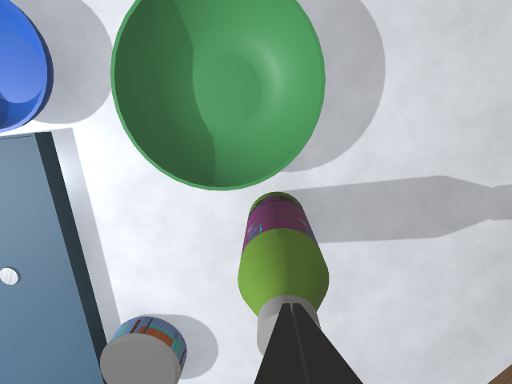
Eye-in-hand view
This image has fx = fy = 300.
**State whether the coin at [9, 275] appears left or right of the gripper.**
left

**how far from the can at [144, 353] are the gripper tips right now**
273 mm

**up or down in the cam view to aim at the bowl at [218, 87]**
up

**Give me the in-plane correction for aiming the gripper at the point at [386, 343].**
right 134 mm; down 183 mm

